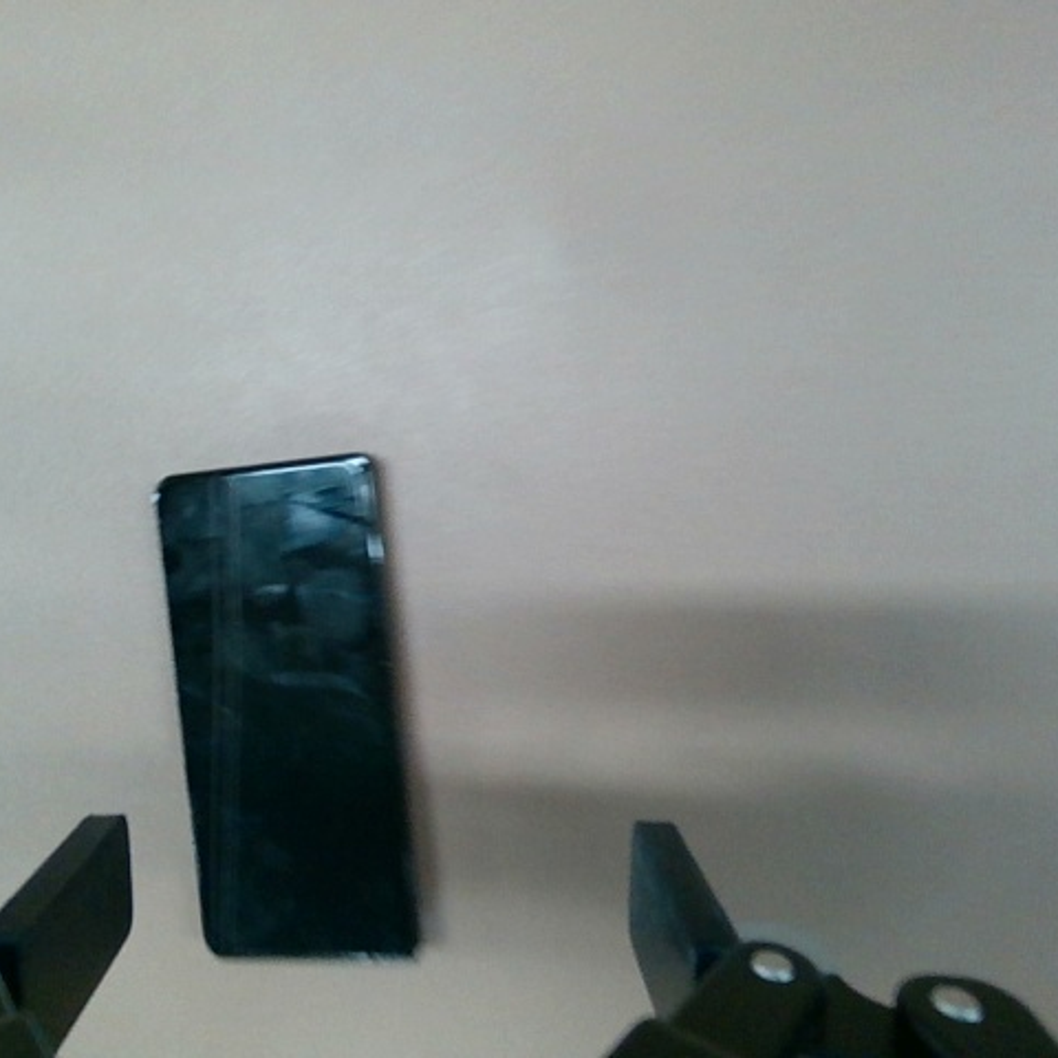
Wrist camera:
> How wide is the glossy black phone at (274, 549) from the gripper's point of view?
approx. 74 mm
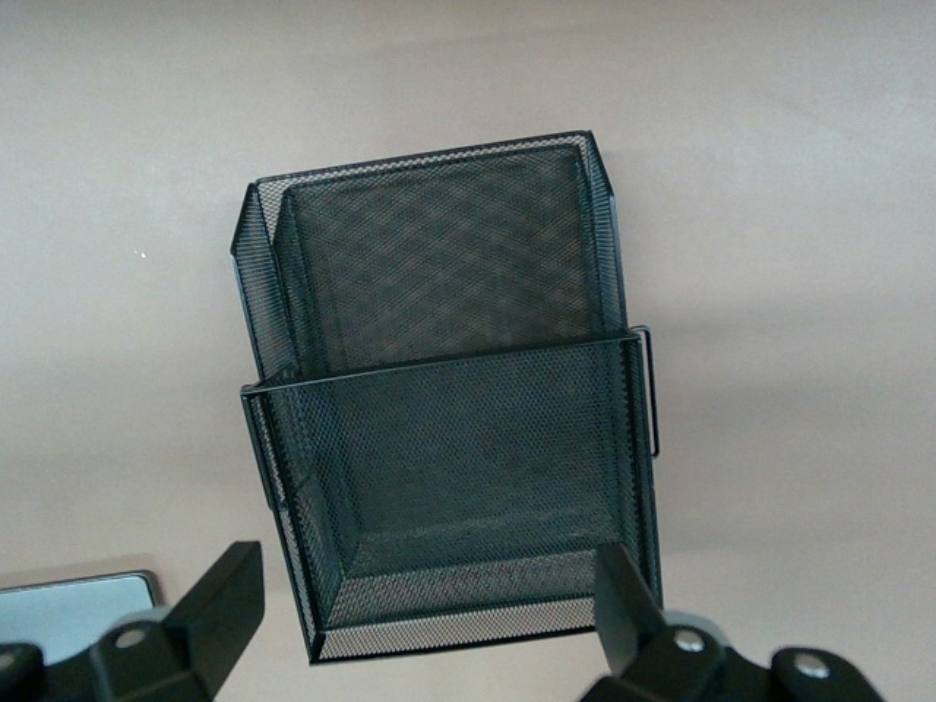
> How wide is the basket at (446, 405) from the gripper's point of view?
approx. 251 mm
